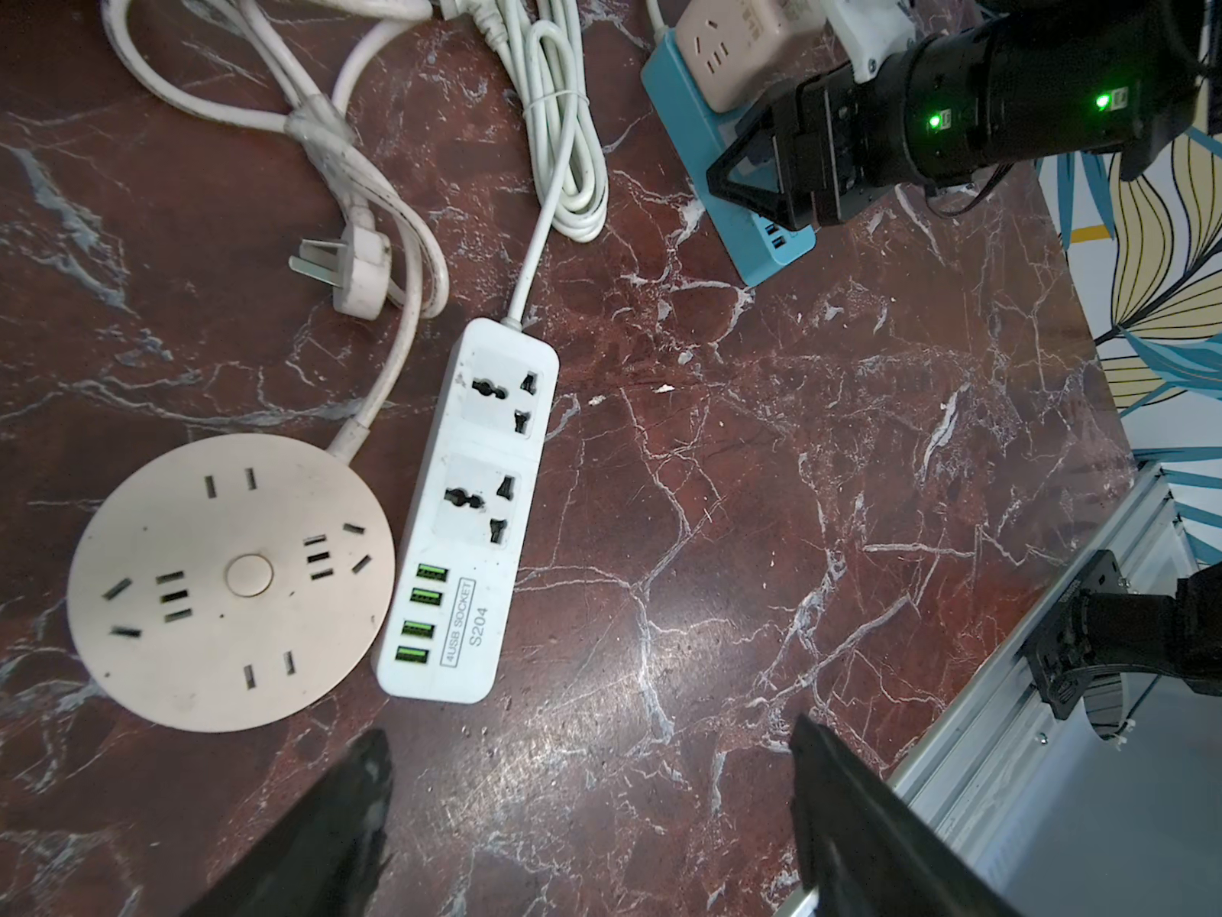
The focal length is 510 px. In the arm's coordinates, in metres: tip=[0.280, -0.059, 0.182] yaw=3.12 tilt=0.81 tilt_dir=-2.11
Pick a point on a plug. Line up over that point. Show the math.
Plug: pixel (735, 36)
Where the gripper would land: (444, 652)
Offset right in the image ≈ 0.136 m
Offset up in the image ≈ 0.312 m
Image right, in the arm's axes = (cos(yaw), sin(yaw)) = (cos(3.12), sin(3.12)) = (-1.000, 0.022)
Image up, in the arm's axes = (-sin(yaw), cos(yaw)) = (-0.022, -1.000)
Move = offset right * image right + offset up * image up = 0.136 * (-1.000, 0.022) + 0.312 * (-0.022, -1.000) = (-0.143, -0.309) m
Goal = tip + move = (0.280, -0.059) + (-0.143, -0.309) = (0.137, -0.368) m
Distance to move = sqrt((-0.143)^2 + (-0.309)^2) = 0.340 m
Lined up to begin with (within 0.02 m)? 0.340 >= 0.02, so no
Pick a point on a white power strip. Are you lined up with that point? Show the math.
White power strip: pixel (486, 444)
Where the gripper would land: (444, 652)
Offset right in the image ≈ 0.013 m
Offset up in the image ≈ 0.084 m
Image right, in the arm's axes = (cos(yaw), sin(yaw)) = (cos(3.12), sin(3.12)) = (-1.000, 0.022)
Image up, in the arm's axes = (-sin(yaw), cos(yaw)) = (-0.022, -1.000)
Move = offset right * image right + offset up * image up = 0.013 * (-1.000, 0.022) + 0.084 * (-0.022, -1.000) = (-0.015, -0.084) m
Goal = tip + move = (0.280, -0.059) + (-0.015, -0.084) = (0.265, -0.143) m
Distance to move = sqrt((-0.015)^2 + (-0.084)^2) = 0.085 m
Lined up (within 0.02 m)? 0.085 >= 0.02, so no
